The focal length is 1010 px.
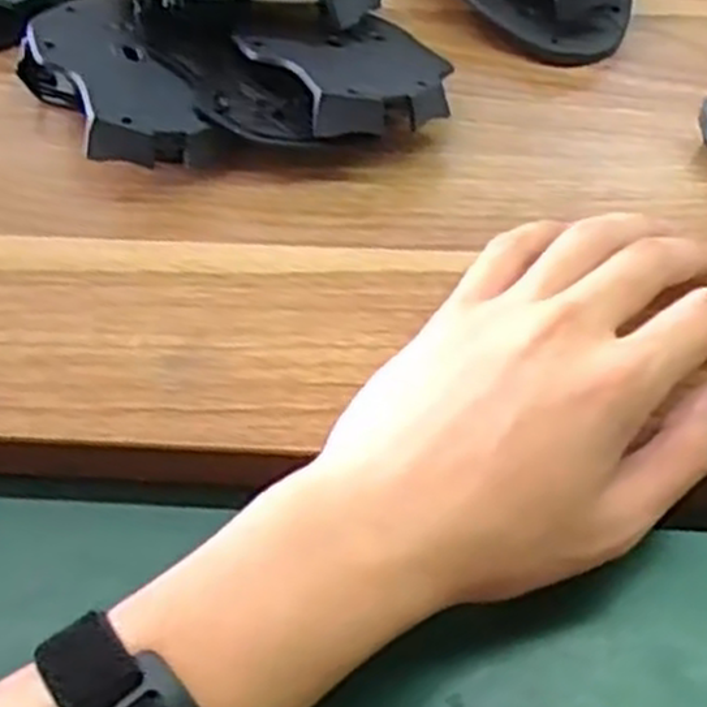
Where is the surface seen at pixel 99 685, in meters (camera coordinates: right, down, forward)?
(-0.064, 0.084, 0.262)

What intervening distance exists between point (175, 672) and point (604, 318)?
0.158m

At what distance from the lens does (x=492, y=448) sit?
0.291 m

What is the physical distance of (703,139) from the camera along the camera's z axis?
0.413 meters

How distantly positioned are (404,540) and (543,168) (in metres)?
0.194

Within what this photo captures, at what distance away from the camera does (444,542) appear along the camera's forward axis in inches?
11.24

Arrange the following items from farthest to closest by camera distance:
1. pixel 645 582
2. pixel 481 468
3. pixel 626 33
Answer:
pixel 626 33 → pixel 645 582 → pixel 481 468

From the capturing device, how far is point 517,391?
0.965ft

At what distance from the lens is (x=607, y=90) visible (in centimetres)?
44.1

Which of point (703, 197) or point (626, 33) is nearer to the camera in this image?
point (703, 197)

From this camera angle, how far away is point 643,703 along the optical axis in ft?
1.011

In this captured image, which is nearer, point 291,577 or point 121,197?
point 291,577

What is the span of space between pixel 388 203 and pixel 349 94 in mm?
45

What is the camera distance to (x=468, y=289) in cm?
33.4

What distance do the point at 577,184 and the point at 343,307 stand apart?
0.113 meters

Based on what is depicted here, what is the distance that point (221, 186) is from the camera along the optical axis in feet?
1.360

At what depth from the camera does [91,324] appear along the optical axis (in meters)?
0.386

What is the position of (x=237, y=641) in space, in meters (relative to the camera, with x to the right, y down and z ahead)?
(-0.030, 0.074, 0.264)

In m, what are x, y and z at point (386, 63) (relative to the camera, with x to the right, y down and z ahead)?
(0.014, -0.121, 0.421)

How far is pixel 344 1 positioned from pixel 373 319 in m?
0.156

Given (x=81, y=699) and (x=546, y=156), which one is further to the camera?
(x=546, y=156)

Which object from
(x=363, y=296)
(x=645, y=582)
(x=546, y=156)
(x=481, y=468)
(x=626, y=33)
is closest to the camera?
(x=481, y=468)

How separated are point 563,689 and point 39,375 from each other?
8.27 inches
